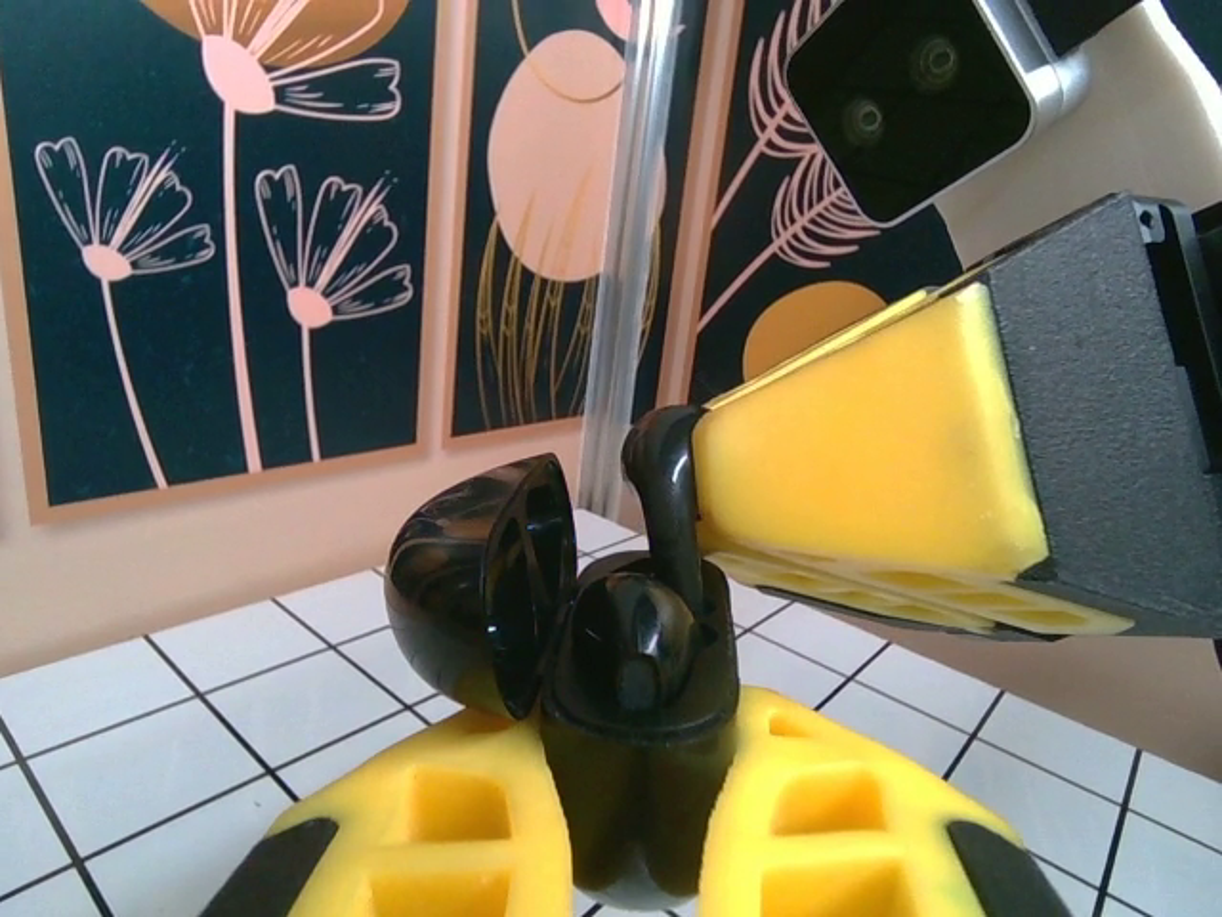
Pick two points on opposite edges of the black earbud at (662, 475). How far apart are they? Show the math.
True size: about 2.2 cm
Edges: (662, 409), (664, 581)
Size in the image = sqrt((664 - 662)^2 + (581 - 409)^2) = 172 px
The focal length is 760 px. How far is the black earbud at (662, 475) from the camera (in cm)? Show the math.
Distance from the camera = focal length * true size / size in the image = 760 * 2.2 / 172 = 9.7 cm
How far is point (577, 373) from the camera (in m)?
0.91
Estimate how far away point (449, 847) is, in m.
0.07
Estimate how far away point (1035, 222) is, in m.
0.15
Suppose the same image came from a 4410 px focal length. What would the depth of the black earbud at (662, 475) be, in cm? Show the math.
Distance from the camera = focal length * true size / size in the image = 4410 * 2.2 / 172 = 56.4 cm
